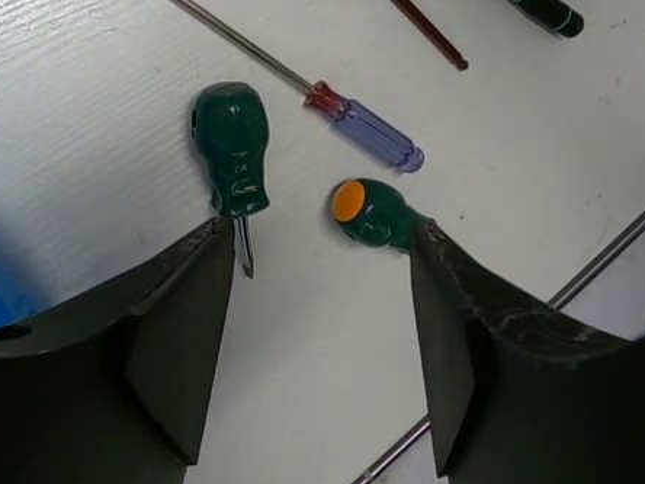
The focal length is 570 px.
Based on this wrist cam shot, is the blue-handled screwdriver at 356,122 left of where the TCP is now? (Y/N)
N
In this image, is the green-handled screwdriver at 560,18 less than 14 inches from the tips of the fingers? (Y/N)
Y
In the photo, does the green screwdriver at 230,132 appear to the left of the hand? (Y/N)
Y
How far does the TCP still need to travel forward to reach the level of the green screwdriver at 230,132?
3.4 inches
